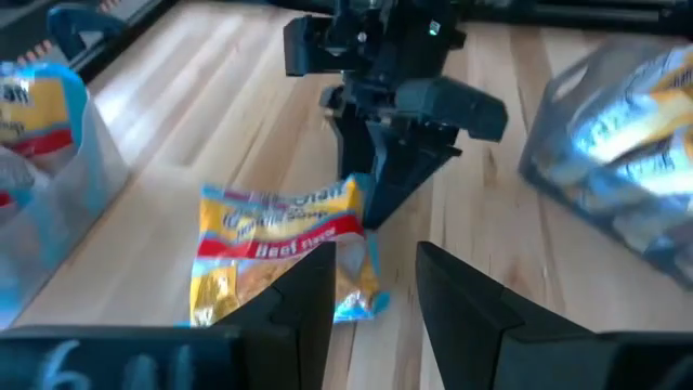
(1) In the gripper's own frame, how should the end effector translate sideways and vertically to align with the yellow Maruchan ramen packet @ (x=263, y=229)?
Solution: Left: 68mm; down: 46mm
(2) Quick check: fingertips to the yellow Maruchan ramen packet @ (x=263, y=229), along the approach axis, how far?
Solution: 120mm
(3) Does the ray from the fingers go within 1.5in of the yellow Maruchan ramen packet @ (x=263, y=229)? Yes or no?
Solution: No
